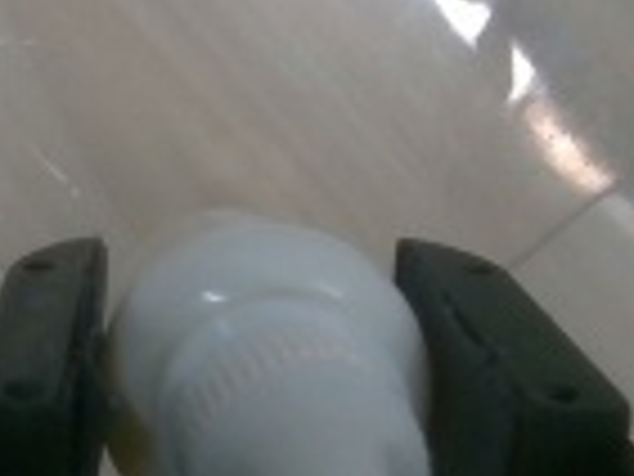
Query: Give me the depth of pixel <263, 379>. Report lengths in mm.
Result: 76
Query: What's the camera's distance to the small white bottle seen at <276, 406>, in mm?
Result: 74
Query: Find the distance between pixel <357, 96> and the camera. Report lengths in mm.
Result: 162
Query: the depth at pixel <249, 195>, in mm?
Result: 162
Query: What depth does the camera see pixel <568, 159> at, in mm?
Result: 168
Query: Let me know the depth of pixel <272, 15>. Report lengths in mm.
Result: 158
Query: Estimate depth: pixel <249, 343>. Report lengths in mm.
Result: 79
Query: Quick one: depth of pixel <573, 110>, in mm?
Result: 166
